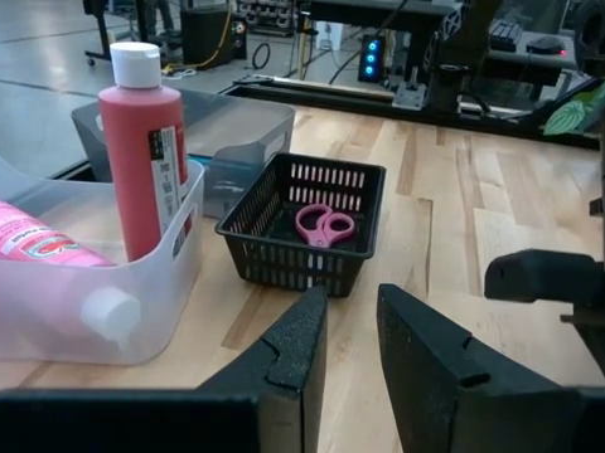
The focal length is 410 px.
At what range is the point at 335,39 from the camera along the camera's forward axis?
14.966 feet

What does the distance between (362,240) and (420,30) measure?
0.887 m

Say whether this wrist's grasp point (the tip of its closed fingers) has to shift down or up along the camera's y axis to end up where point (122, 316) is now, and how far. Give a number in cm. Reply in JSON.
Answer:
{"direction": "down", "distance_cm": 3.1}

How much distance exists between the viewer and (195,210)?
0.301 metres

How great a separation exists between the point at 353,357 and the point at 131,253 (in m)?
0.176

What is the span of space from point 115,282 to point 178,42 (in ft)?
16.688

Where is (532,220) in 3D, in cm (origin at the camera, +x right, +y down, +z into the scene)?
(24.9, -0.6, 43.2)

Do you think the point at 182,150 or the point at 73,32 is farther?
the point at 73,32

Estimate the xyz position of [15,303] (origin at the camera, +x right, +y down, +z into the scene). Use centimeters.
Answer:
(-15.7, 4.2, 22.5)

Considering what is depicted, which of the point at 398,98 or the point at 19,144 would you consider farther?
the point at 19,144

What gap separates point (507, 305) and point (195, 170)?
265 mm

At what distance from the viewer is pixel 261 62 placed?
491.9cm

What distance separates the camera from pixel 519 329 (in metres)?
0.297

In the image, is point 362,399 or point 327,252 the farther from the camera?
point 327,252

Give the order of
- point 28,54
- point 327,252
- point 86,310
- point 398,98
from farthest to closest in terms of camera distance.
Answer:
point 28,54
point 398,98
point 327,252
point 86,310

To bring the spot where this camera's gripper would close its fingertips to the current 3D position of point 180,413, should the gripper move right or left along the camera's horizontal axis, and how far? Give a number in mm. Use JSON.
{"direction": "left", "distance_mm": 24}

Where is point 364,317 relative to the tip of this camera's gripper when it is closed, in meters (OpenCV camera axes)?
(0.033, 0.048, 0.192)

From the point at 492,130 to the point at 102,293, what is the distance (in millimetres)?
643

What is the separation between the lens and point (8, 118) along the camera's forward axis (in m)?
3.081

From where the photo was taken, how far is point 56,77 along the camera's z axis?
3.974m

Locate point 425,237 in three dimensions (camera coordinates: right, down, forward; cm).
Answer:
(12.0, 1.1, 39.6)

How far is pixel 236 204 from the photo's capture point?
1.071 feet

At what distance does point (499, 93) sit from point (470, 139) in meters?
0.535

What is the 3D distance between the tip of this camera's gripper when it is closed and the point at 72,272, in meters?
0.170

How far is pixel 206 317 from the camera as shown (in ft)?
0.963

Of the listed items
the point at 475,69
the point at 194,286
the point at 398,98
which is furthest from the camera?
the point at 398,98

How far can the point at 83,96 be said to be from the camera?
11.796 ft
